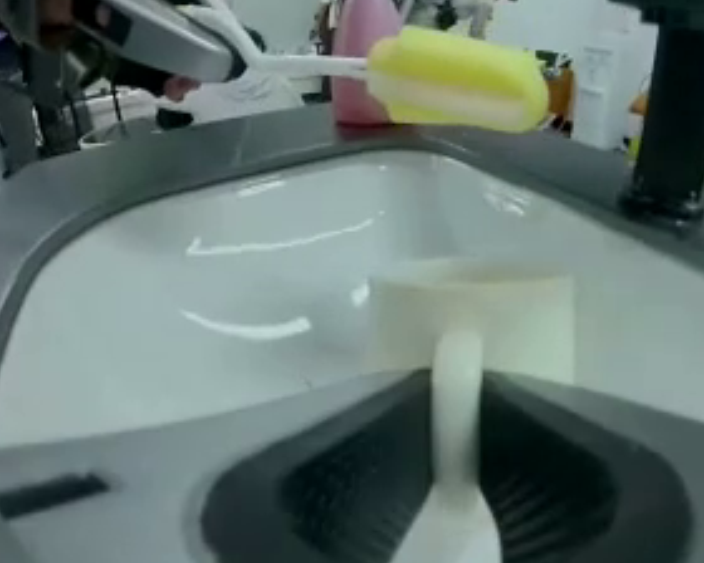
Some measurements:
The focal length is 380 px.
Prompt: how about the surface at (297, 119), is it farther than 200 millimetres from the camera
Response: yes

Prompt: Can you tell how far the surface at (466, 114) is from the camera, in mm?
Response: 153 millimetres

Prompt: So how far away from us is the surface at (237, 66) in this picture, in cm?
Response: 20.9 centimetres

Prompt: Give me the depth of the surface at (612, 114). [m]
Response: 1.989 metres

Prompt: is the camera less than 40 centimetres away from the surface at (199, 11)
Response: yes

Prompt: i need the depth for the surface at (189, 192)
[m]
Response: 0.289 metres

